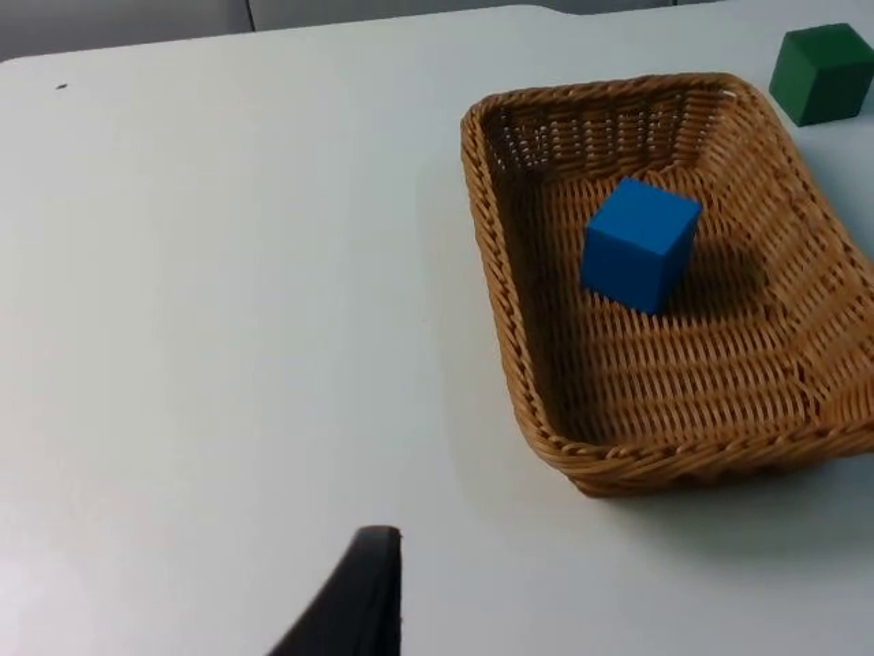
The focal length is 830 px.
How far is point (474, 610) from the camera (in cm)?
41.0
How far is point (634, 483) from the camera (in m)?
0.420
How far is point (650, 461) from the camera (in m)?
0.381
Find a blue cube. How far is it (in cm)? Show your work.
Position in the image: (639, 245)
Opposite edges: (616, 301), (657, 187)
Span in the image = √((657 - 616)² + (301 - 187)²) = 121 px
Physical span ≈ 7.1 cm
Depth = focal length · physical span / span in the image = 830 · 7.1 / 121 = 48.7 cm
